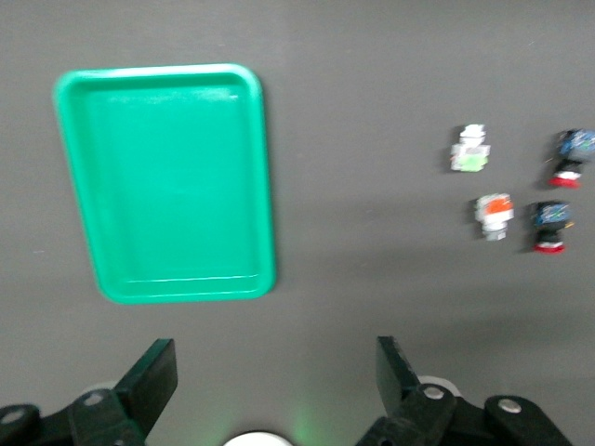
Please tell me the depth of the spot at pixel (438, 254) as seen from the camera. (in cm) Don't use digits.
fifty-seven centimetres
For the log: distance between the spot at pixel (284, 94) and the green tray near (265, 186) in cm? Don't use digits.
thirteen centimetres
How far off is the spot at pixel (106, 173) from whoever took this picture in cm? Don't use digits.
fifty-two centimetres
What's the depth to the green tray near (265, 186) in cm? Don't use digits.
fifty centimetres
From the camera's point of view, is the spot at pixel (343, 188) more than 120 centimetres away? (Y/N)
N
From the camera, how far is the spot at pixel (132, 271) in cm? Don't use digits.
fifty-seven centimetres
